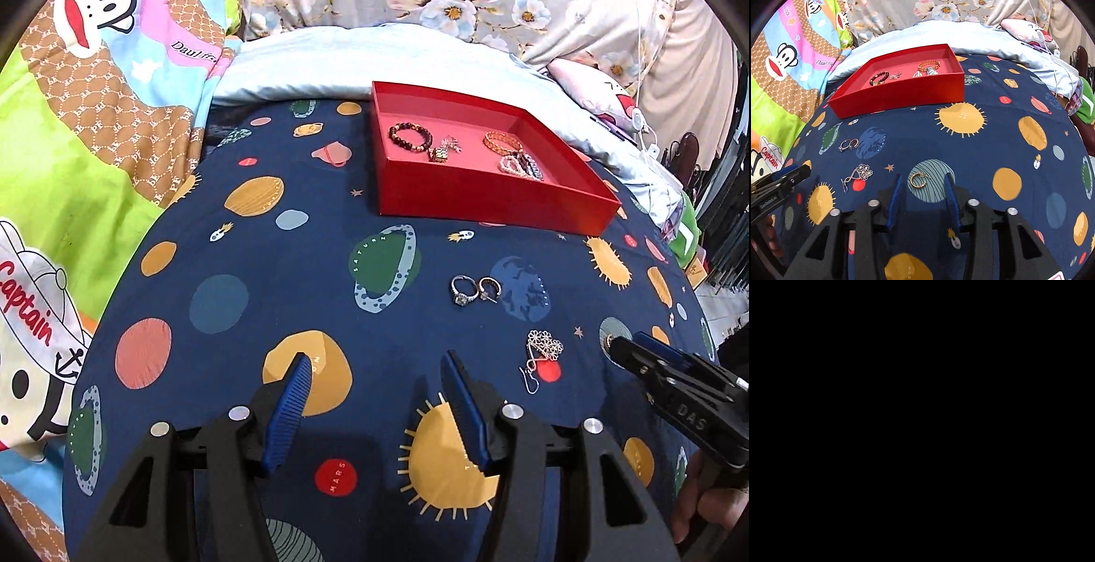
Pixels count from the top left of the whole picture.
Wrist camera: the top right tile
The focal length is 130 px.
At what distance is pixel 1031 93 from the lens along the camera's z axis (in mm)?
191

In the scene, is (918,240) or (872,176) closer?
(918,240)

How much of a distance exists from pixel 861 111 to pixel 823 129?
0.114 meters

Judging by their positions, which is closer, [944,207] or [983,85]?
[944,207]

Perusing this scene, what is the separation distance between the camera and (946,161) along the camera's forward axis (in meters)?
0.142

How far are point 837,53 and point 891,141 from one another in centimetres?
74.8

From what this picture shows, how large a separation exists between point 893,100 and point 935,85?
0.068 m

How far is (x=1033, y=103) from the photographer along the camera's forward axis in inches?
6.76

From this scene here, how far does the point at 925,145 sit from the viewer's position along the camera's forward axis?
159 millimetres

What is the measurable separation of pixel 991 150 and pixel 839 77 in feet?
1.815

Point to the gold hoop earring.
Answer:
[919, 180]

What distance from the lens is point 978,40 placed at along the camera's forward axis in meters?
0.383

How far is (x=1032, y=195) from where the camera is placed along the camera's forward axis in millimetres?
97

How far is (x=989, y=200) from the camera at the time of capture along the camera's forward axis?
109 millimetres

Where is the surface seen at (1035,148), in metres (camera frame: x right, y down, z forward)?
(0.144, 0.004, 0.126)

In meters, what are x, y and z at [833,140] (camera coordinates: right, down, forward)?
(-0.162, -0.008, 0.200)

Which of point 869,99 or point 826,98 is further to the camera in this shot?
point 826,98

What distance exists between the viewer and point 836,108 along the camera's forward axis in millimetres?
207
